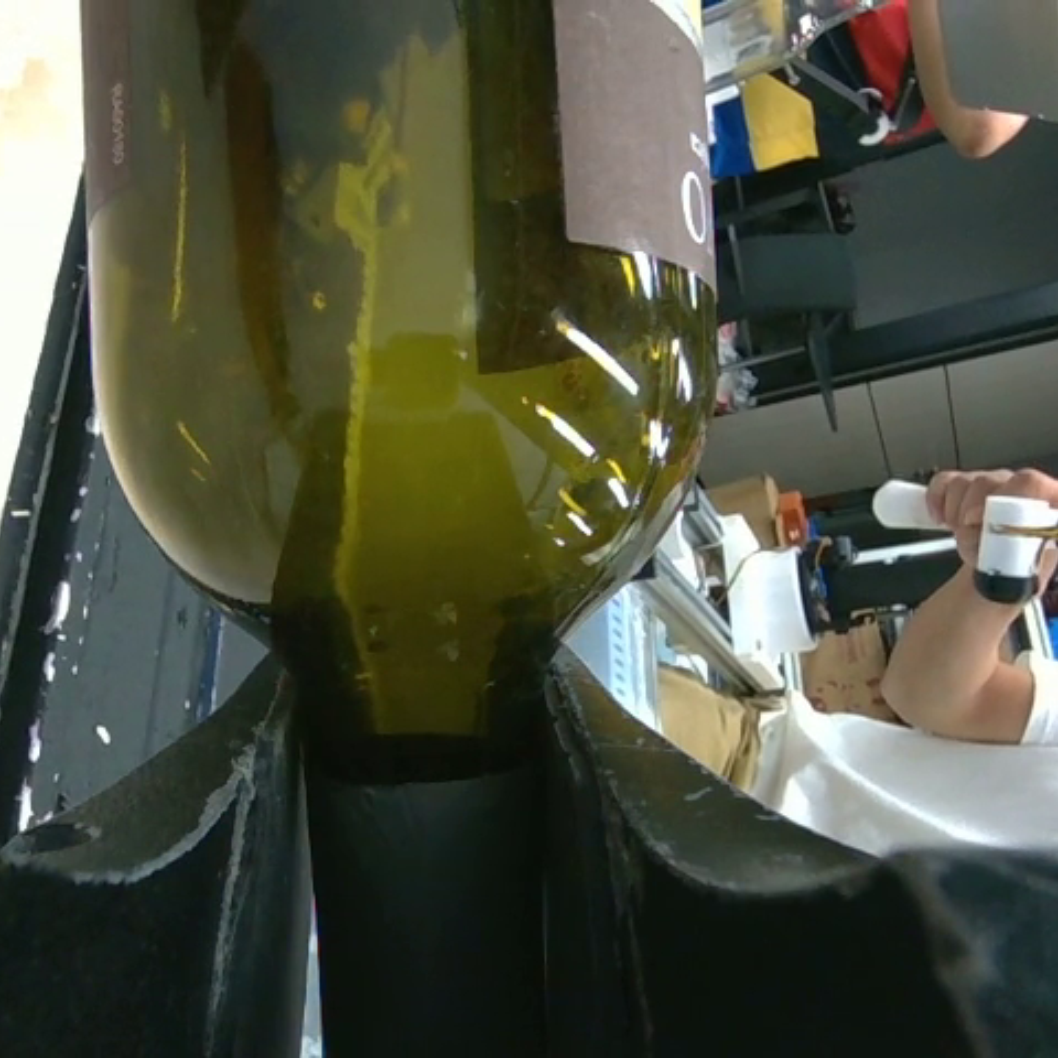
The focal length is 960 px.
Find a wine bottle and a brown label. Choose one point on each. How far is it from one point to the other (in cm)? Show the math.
Wine bottle: at (400, 177), depth ≈ 8.5 cm
Brown label: at (633, 122), depth ≈ 9.1 cm
Difference across the image ≈ 2.4 cm
Depth difference = 9.1 − 8.5 = 0.6 cm
Distance = √(difference across the image² + depth difference²) = √(2.4² + 0.6²) = 2.5 cm
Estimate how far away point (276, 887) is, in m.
0.10
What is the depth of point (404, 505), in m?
0.09
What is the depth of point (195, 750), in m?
0.10
